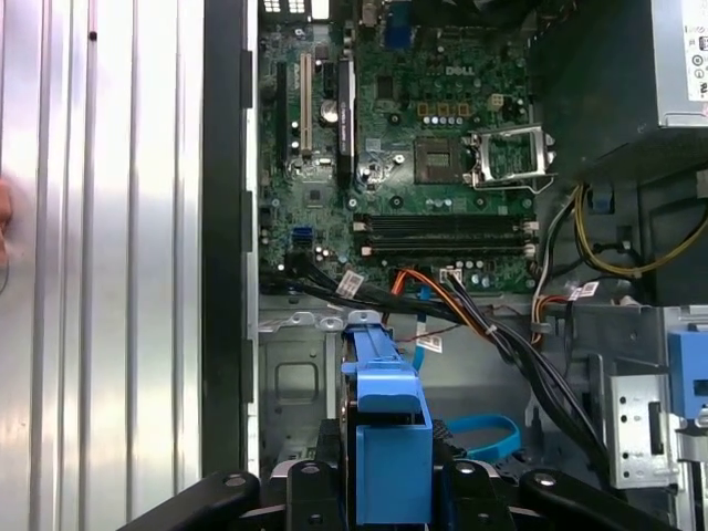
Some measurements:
Who is nearer to the camera, the point at x=184, y=480 or the point at x=236, y=82?
A) the point at x=236, y=82
B) the point at x=184, y=480
A) the point at x=236, y=82
Who is nearer to the camera, the case wall near x=228, y=276 or the point at x=340, y=159?
A) the case wall near x=228, y=276
B) the point at x=340, y=159
A) the case wall near x=228, y=276
Who is nearer to the camera, the point at x=475, y=75 or the point at x=689, y=397?
A) the point at x=475, y=75
B) the point at x=689, y=397
B) the point at x=689, y=397
Who is nearer to the camera, the point at x=691, y=115 or the point at x=643, y=178?
A) the point at x=643, y=178
B) the point at x=691, y=115
B) the point at x=691, y=115
